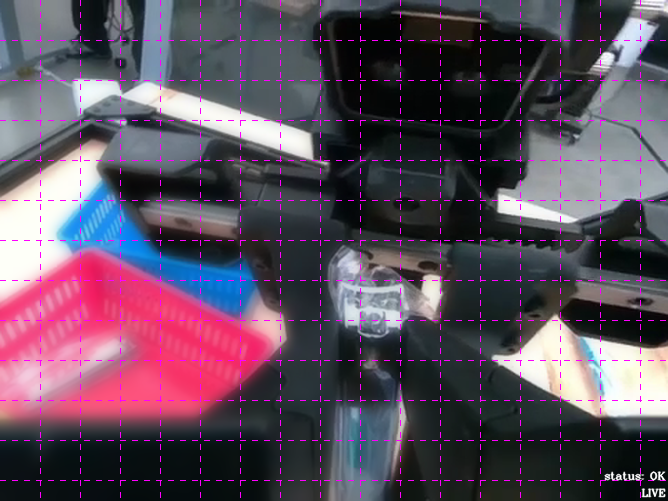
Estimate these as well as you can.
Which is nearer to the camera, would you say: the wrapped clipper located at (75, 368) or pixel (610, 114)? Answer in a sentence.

The wrapped clipper located at (75, 368) is the nearer one.

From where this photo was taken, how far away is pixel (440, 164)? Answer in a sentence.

I'd estimate 120 mm.

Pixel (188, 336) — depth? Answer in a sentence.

That's 308 mm.

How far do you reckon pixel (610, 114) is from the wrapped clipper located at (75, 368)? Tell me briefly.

About 5186 mm, straight-line.

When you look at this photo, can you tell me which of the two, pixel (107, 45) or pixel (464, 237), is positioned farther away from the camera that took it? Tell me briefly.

Pixel (107, 45).

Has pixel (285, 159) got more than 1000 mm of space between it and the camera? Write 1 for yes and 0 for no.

0

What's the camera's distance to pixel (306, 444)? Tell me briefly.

Around 57 mm.

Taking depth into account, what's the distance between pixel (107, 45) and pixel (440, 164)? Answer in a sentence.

They're about 3118 mm apart.

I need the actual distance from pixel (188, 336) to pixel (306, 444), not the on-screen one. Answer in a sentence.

They're about 271 mm apart.

